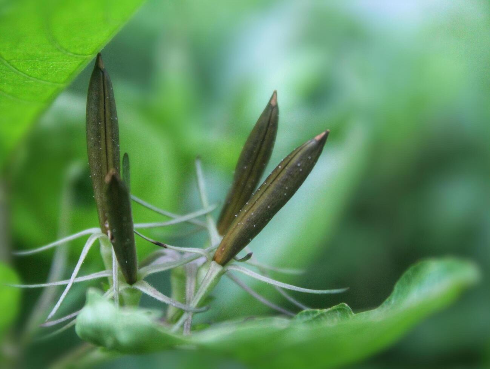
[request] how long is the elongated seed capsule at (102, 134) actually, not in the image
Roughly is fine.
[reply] 2 cm
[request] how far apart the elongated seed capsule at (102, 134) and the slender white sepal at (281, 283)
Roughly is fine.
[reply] 3 cm
